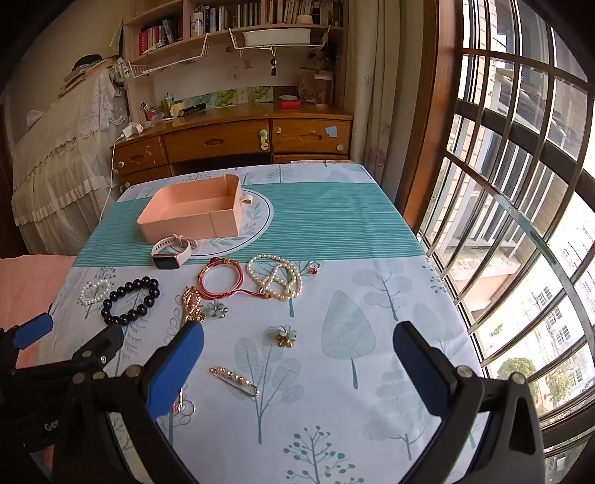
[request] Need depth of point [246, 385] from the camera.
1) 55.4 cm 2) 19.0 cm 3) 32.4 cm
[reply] 2
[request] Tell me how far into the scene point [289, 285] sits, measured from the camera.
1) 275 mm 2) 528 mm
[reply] 1
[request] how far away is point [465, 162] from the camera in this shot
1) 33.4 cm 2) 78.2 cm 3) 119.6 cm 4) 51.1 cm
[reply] 4
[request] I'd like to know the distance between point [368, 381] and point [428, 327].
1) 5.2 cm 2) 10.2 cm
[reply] 2
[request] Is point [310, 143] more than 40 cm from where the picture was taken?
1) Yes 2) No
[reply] 1
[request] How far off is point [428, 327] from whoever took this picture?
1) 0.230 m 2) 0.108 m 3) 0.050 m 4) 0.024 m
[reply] 1
